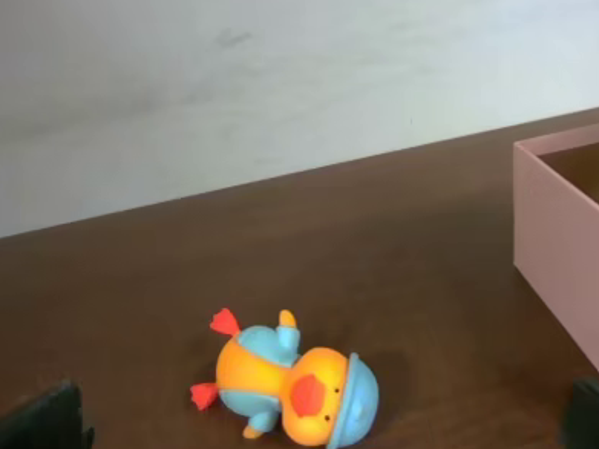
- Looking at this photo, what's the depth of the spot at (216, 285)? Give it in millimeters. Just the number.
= 449
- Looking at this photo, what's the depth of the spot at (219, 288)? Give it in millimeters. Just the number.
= 443
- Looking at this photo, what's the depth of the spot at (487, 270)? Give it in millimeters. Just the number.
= 378
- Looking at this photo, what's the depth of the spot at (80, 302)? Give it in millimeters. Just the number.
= 476
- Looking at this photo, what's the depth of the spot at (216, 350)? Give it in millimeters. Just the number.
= 372
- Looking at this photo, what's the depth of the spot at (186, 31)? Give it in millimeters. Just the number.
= 549
